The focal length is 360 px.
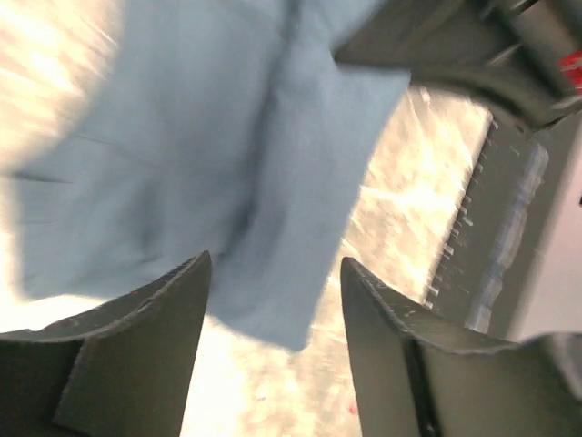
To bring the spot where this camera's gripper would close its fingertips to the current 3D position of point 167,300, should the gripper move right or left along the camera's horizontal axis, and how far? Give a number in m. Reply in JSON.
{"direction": "left", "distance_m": 0.028}

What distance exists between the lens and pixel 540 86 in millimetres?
166

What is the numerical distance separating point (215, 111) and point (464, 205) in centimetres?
23.0

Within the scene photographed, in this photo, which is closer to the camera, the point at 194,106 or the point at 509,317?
the point at 194,106

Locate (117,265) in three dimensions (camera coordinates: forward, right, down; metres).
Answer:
(0.227, -0.110, 0.028)

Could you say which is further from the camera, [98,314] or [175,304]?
[175,304]

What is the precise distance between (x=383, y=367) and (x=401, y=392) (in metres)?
0.013

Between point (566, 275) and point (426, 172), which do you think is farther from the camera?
point (566, 275)

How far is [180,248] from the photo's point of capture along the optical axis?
9.41 inches

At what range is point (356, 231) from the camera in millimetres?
285

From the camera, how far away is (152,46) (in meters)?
0.221

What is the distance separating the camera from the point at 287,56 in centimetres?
25.1

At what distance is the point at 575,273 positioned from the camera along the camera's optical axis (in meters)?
0.378

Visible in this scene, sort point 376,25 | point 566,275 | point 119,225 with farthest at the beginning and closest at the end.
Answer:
point 566,275, point 119,225, point 376,25

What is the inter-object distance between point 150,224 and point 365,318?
0.564 feet

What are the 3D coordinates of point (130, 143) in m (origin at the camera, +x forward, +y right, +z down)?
(0.222, -0.100, -0.049)

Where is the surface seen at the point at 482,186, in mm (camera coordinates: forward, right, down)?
(324, 176, -32)

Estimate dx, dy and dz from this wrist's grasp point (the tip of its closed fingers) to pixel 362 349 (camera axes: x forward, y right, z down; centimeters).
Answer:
(-4.3, 2.8, 2.1)

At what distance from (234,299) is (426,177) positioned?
189 mm

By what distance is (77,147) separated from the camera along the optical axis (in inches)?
8.36

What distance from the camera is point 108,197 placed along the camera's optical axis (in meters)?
0.221

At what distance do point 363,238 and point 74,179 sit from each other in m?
0.207

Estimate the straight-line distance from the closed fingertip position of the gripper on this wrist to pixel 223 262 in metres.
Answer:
0.109

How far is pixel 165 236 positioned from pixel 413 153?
0.206m

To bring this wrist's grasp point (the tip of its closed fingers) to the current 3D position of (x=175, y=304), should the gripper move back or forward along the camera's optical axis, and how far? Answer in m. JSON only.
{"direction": "back", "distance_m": 0.044}

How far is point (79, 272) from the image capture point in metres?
0.219

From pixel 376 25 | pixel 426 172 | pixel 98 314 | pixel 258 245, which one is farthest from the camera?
pixel 426 172
